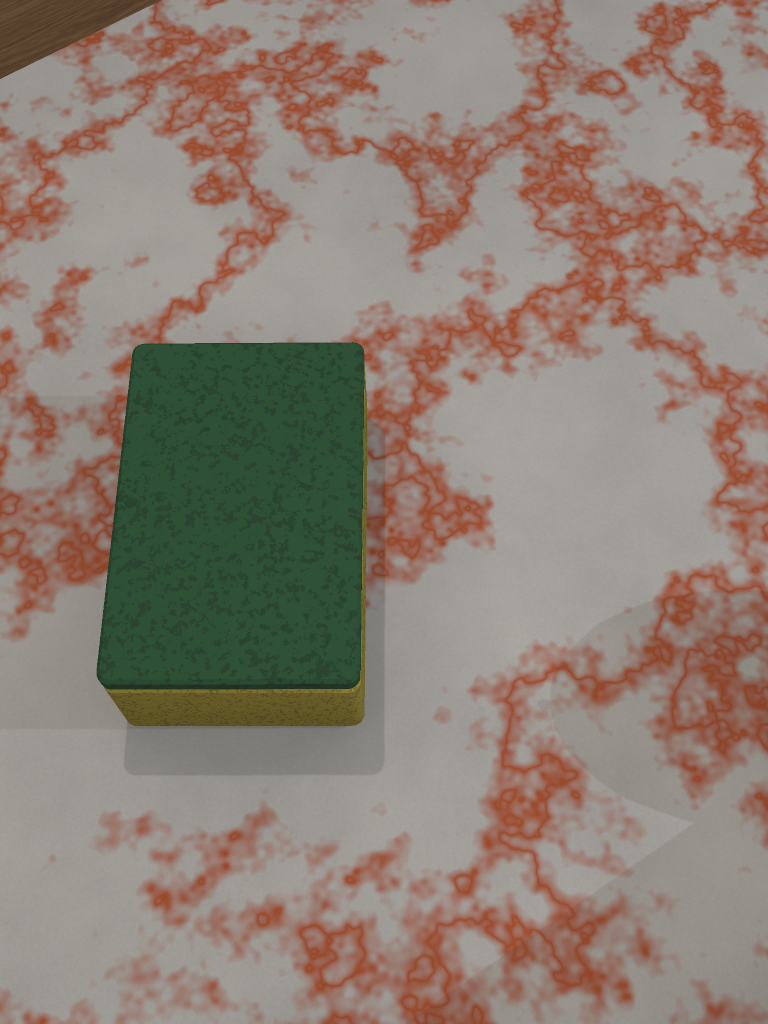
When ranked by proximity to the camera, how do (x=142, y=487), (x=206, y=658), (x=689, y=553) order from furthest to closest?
(x=689, y=553), (x=142, y=487), (x=206, y=658)

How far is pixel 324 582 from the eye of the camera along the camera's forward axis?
1.030 feet

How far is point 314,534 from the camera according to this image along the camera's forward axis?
320mm

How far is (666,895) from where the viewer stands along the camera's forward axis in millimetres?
316

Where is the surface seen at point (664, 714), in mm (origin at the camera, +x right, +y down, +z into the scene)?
(78, 56, 337)

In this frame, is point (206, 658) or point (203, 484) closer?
point (206, 658)

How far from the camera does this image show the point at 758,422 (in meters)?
0.378

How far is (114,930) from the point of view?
0.314m

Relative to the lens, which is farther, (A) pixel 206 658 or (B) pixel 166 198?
(B) pixel 166 198

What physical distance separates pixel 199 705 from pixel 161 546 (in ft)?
0.141

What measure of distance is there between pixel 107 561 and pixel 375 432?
0.090 metres

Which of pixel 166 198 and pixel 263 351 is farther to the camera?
pixel 166 198

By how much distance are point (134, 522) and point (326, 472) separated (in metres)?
0.053

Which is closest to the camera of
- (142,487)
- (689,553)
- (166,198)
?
(142,487)

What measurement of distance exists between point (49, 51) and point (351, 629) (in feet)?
3.825

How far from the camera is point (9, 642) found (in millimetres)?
350

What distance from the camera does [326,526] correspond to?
1.053 ft

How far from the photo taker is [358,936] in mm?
313

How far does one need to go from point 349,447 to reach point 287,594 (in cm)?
4.6

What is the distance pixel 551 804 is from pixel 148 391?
0.520 ft

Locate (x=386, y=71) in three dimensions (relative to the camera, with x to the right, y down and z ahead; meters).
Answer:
(0.001, -0.162, 0.446)

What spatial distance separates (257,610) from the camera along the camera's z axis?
12.23 inches

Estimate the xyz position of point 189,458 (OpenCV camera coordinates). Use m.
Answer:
(-0.053, -0.015, 0.331)
